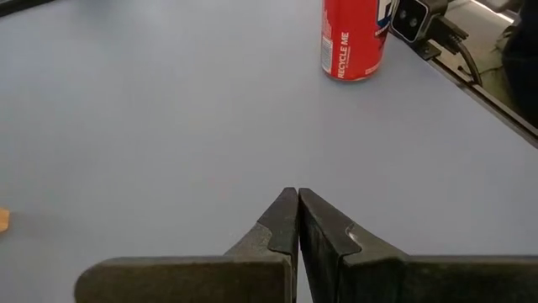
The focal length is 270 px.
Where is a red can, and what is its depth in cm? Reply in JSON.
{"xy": [356, 18], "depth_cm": 23.7}
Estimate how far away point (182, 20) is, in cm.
41.3
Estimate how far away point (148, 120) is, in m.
0.304
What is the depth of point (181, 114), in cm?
30.3
